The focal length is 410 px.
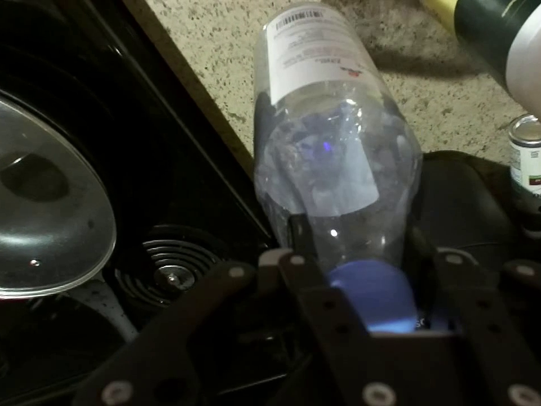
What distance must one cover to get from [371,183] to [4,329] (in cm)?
67.6

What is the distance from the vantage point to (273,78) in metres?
0.208

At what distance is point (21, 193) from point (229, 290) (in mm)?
413

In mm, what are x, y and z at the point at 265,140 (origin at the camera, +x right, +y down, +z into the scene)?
(-2, -28, 184)

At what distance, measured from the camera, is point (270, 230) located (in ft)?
1.714

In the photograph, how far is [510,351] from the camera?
78 mm

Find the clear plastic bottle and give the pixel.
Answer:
[333, 129]

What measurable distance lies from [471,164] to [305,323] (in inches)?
19.97

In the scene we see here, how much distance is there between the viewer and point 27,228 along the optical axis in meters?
0.461

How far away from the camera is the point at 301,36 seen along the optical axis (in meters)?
0.233

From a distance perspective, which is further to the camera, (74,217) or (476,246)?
(74,217)

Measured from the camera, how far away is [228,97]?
1.484 ft

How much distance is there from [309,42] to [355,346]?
184 mm

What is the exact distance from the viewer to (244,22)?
0.401 metres

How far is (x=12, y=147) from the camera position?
14.93 inches

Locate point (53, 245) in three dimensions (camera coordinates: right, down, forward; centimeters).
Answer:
(-24.1, 4.7, 46.6)

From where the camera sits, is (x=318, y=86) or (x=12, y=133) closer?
(x=318, y=86)

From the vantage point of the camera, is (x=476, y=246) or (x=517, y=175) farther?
(x=517, y=175)
